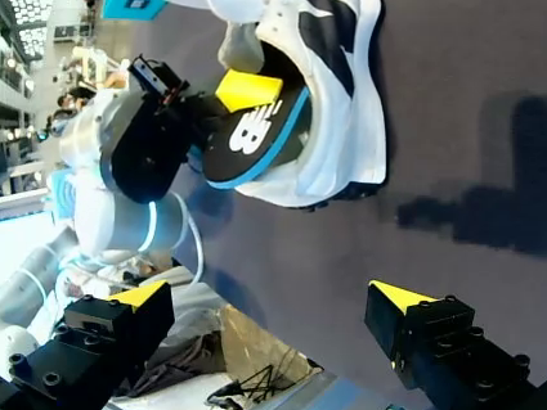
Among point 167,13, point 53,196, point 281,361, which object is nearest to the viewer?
point 167,13

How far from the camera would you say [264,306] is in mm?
404

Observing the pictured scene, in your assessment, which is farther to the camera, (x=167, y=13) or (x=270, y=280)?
(x=167, y=13)

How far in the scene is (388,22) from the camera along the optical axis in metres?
0.178

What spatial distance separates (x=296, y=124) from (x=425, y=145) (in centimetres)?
11.0

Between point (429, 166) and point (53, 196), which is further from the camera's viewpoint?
point (53, 196)

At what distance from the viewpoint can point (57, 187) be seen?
2.376 meters

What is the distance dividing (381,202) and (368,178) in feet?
0.105

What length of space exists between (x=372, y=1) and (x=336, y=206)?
199 mm

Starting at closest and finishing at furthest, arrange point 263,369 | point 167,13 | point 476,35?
1. point 476,35
2. point 167,13
3. point 263,369

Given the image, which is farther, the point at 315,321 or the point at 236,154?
the point at 315,321

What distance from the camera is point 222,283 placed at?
0.493 meters

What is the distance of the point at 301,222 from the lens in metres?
0.309

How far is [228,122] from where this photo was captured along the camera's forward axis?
0.644 feet

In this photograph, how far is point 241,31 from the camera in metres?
0.155

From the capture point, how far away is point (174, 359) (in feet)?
8.174

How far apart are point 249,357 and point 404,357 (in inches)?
101.54

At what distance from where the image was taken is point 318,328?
32.5cm

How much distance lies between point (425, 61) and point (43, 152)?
589.9cm

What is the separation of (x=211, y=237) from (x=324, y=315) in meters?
0.256

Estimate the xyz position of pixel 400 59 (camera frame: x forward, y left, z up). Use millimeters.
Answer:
(182, -106, 118)

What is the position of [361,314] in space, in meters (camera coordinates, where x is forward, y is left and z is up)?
(0.271, -0.096, -0.122)

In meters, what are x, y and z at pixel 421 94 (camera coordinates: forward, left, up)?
(0.179, -0.119, 0.086)
